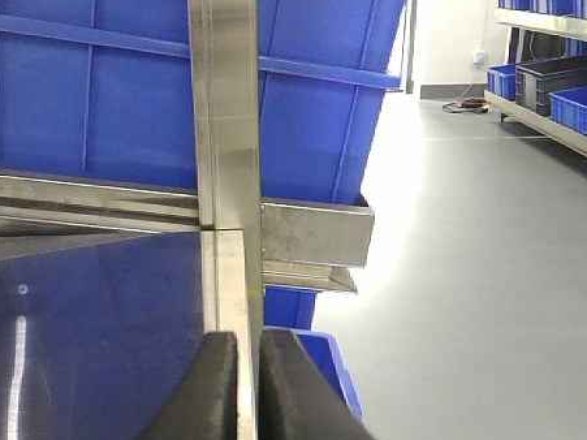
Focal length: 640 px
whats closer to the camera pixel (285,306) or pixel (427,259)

pixel (285,306)

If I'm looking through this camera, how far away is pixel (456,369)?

1.87 m

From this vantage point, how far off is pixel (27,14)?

0.66 m

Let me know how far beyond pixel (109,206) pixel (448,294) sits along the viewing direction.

1.61 m

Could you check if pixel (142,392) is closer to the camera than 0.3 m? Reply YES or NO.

NO

